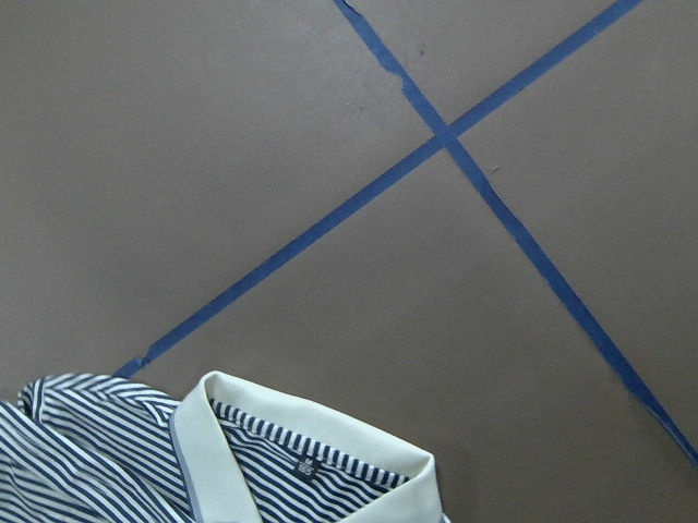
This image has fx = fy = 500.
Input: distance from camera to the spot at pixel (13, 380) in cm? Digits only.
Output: 38.5
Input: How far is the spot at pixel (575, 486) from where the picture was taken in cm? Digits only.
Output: 29.8
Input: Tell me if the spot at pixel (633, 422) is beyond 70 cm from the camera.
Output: no
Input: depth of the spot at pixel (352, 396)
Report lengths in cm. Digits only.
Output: 33.0
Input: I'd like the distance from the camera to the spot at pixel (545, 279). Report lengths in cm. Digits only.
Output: 31.2
